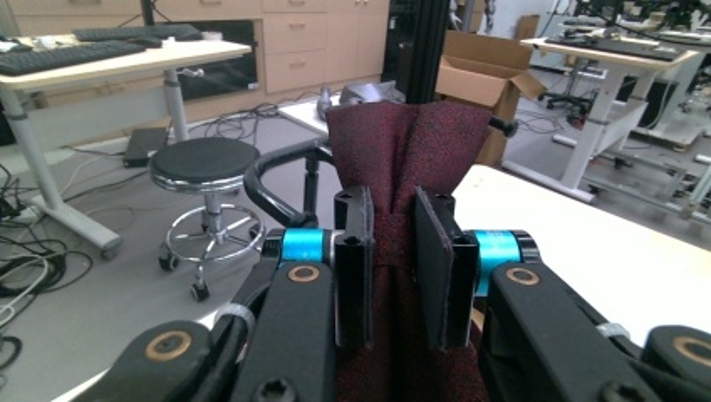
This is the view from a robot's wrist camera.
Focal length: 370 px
[INFO] further back: the spot at pixel x=242, y=263 or the spot at pixel x=515, y=69: spot at pixel x=515, y=69
[INFO] depth reading for the dark red cloth (feet): 0.4
